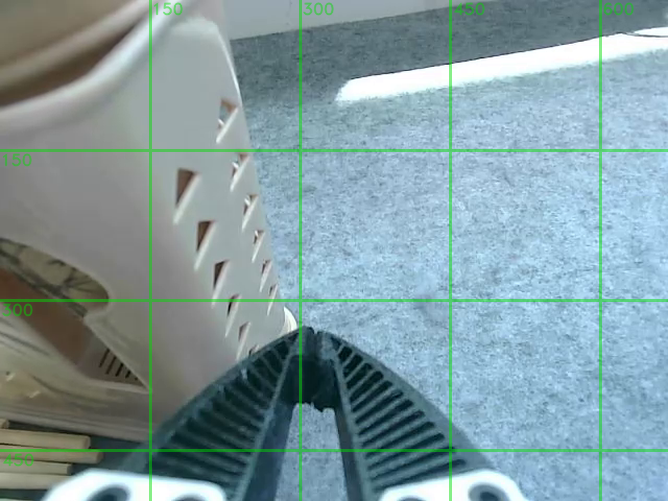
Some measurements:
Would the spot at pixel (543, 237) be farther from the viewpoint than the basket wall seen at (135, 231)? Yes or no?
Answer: Yes.
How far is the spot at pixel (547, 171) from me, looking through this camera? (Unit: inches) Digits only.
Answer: 11.2
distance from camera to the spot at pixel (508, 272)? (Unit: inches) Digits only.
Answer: 9.3
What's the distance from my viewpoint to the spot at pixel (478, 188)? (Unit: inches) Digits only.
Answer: 10.9
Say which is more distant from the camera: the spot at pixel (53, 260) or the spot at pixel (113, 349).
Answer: spot at pixel (113, 349)
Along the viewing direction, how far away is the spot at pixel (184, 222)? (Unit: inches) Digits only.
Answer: 4.0
